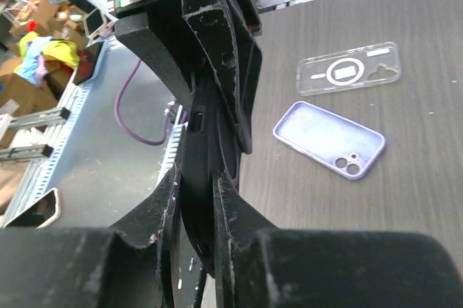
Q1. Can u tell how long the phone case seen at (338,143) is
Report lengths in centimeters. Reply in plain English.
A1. The longest visible dimension of the phone case seen at (338,143) is 15.5 centimeters.

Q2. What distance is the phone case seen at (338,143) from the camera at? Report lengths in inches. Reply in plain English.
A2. The phone case seen at (338,143) appears at a camera distance of 17.5 inches.

